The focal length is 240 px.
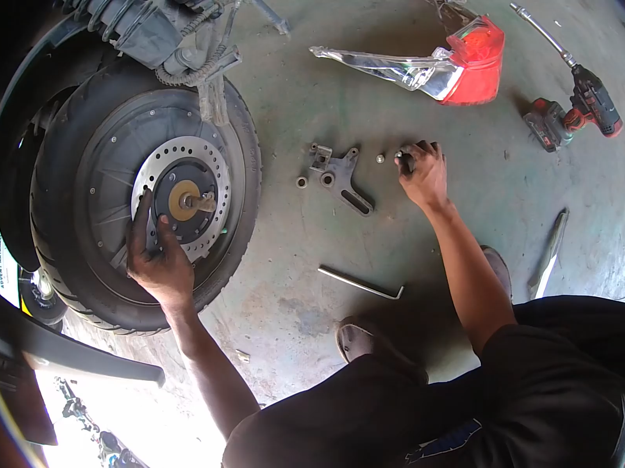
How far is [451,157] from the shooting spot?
39.3 cm

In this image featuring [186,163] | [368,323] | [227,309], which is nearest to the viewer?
[186,163]

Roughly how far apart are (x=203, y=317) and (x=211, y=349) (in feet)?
1.23

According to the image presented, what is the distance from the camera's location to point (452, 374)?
17.29 inches

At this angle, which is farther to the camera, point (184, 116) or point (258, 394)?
point (258, 394)

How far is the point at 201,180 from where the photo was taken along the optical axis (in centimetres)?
31.7

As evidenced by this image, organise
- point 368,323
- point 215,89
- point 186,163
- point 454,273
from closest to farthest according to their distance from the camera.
1. point 215,89
2. point 186,163
3. point 454,273
4. point 368,323

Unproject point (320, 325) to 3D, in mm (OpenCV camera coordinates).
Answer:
(15, 204, 515)

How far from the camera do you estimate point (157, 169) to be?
242 millimetres

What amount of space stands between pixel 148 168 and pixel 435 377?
68.1 centimetres

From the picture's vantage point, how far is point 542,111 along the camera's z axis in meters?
0.25

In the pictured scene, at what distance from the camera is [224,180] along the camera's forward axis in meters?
0.35

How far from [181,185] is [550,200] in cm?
68.0

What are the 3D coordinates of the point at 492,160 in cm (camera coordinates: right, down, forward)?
(35.3, -15.2, 36.6)

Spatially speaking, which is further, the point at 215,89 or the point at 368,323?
the point at 368,323

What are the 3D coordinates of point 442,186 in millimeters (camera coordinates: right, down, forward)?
(212, -80, 353)

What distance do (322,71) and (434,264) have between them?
1.558 ft

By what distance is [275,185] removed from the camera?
503 millimetres

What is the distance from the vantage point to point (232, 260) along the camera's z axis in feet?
1.48

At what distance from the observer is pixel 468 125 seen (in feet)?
1.22

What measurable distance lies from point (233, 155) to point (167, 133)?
0.15 m

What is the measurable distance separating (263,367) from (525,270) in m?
0.69

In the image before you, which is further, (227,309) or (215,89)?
(227,309)
